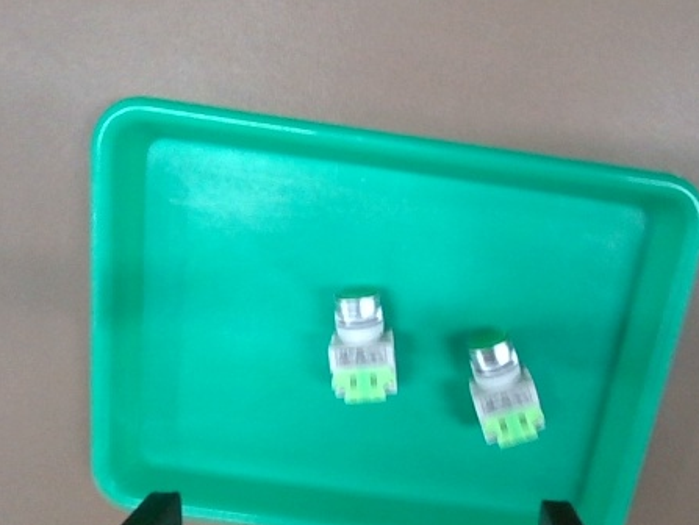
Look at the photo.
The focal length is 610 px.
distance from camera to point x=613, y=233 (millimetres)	347
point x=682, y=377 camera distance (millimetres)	365
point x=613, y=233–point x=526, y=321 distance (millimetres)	73
